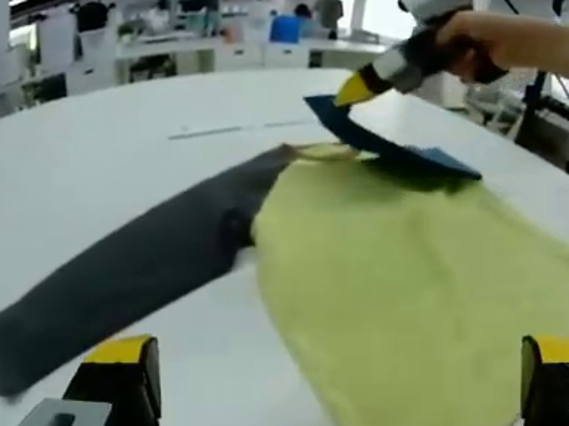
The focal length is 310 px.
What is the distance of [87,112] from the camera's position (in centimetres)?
66.3

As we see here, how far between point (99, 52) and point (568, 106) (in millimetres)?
2625

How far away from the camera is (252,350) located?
0.197 meters

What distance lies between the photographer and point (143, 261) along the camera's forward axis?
0.858ft

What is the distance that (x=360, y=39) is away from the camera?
158.18 inches

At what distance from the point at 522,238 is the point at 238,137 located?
44.6 cm

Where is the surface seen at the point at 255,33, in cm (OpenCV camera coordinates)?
(-28.8, -145.4, 225.7)

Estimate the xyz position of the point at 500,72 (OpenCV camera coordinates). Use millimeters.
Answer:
(205, -139, 229)

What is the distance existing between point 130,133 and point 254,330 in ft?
1.541

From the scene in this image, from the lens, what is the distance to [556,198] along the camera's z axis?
1.275 ft

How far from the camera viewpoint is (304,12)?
11.825ft

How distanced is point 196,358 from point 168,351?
0.071ft

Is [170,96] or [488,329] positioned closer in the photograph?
[488,329]

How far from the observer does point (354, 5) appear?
204.42 inches

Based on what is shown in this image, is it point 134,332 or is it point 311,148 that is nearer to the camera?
point 134,332

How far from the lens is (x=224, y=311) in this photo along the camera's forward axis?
0.734ft
